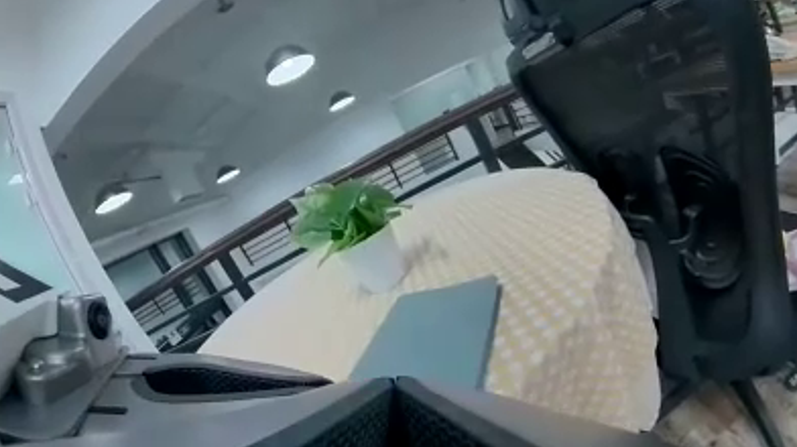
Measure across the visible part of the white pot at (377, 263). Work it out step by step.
True size ≈ 8.6 cm
Opposite edges: (354, 276), (400, 250)
Apparent size = √((400 - 354)² + (276 - 250)²) = 53 px
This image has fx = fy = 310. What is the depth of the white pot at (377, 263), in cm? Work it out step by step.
Depth = focal length · true size / apparent size = 310 · 8.6 / 53 = 50.3 cm
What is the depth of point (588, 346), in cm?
25.0
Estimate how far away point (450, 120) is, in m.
1.21
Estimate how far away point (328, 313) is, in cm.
52.5
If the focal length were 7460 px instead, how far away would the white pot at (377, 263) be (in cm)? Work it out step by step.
Depth = focal length · true size / apparent size = 7460 · 8.6 / 53 = 1210.5 cm
